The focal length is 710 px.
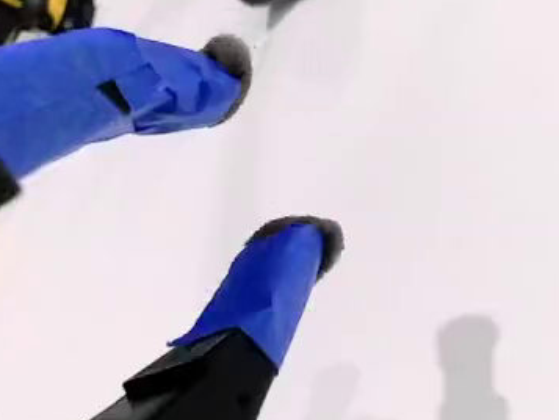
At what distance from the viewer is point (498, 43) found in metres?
0.22

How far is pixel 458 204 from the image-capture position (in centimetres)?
20.4

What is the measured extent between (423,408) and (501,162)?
2.79 inches

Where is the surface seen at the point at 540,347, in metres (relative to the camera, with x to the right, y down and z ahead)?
(0.061, 0.032, 0.163)

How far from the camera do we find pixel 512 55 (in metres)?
0.21

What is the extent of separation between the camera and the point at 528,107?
19.7 centimetres

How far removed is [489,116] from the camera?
8.19 inches

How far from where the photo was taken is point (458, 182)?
0.21 meters

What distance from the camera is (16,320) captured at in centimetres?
39.9

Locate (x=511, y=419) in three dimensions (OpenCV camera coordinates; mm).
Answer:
(53, 48, 162)

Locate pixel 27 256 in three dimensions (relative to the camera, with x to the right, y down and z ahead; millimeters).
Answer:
(-140, 25, 424)

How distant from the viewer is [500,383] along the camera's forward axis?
16.8 cm

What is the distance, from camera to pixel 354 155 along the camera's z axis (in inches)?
10.05
